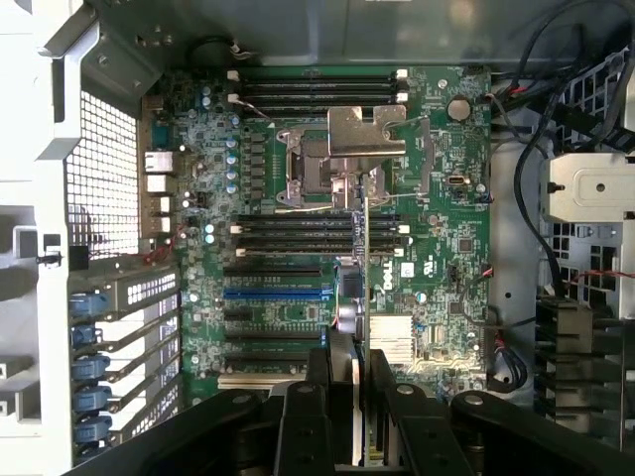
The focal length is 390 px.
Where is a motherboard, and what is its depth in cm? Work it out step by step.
Pixel: (296, 159)
Opposite edges: (174, 236), (489, 232)
Span in pixels = sqrt((489 - 174)^2 + (236 - 232)^2) = 315 px
Actual span: about 28.6 cm
Depth = focal length * actual span / span in pixels = 390 * 28.6 / 315 = 35.4 cm
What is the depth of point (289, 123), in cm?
35.3
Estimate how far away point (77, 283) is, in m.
0.240
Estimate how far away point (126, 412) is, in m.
0.268
